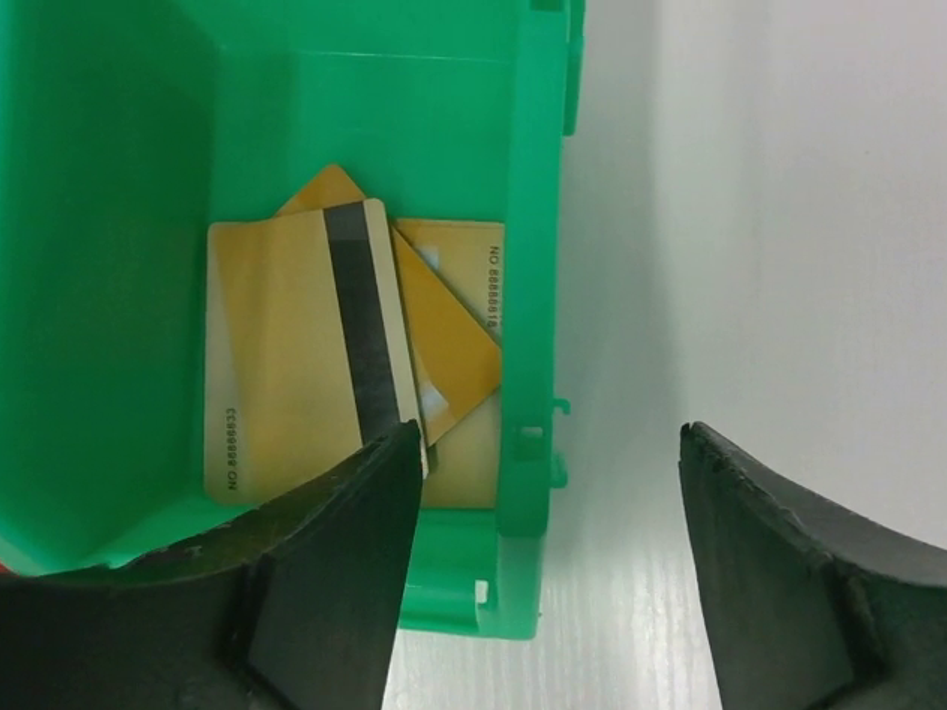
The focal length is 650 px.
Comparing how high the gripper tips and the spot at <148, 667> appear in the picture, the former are higher.
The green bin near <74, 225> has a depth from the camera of 14.9 centimetres.
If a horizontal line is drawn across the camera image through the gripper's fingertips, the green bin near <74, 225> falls above it.
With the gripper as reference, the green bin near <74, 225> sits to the left.
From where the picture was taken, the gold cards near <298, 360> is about 19.9 centimetres away.
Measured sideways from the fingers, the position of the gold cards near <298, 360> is 7.8 centimetres to the left.
